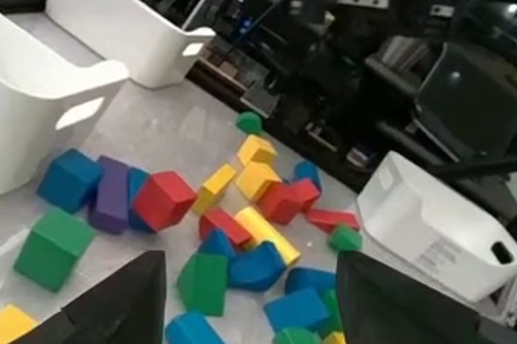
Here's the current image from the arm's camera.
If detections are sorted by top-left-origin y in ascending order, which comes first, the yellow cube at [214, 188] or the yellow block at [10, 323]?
the yellow cube

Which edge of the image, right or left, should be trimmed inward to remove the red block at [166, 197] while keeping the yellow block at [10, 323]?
right

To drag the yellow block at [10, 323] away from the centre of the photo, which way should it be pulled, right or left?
left

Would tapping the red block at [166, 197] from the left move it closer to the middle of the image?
yes

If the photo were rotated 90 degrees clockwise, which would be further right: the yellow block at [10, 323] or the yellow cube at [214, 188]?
the yellow cube

